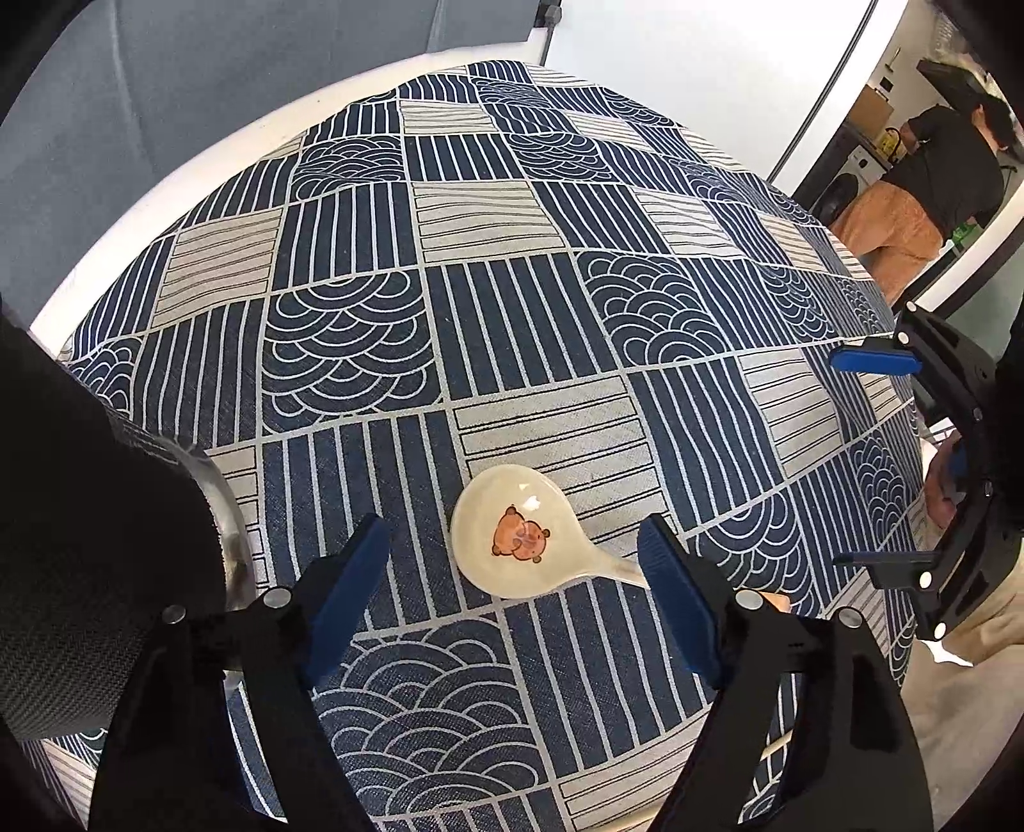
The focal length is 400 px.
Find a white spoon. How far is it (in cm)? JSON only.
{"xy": [520, 541], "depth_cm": 12.7}
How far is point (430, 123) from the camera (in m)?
0.237
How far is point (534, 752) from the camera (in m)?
0.098
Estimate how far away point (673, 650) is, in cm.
12.1
